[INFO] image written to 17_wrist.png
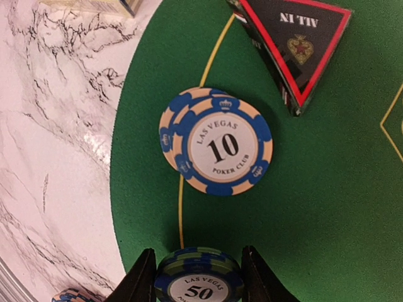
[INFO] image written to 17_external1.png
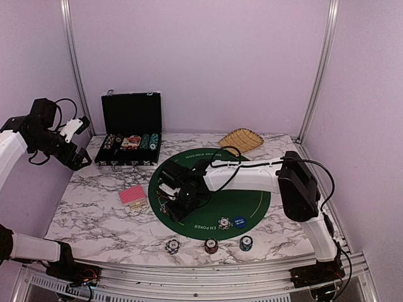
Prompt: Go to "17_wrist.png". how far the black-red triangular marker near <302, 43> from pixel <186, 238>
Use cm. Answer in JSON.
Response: {"result_cm": 10.8}

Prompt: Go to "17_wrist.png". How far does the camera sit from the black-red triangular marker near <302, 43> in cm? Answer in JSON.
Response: {"result_cm": 7.9}

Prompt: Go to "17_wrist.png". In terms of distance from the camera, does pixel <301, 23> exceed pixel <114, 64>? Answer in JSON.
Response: {"result": false}

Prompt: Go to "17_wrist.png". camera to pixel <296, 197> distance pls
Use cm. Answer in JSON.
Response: {"result_cm": 9.7}

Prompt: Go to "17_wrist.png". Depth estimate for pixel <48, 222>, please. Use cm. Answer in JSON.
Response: {"result_cm": 11.7}

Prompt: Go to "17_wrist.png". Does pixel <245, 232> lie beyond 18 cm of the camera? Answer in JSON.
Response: {"result": false}

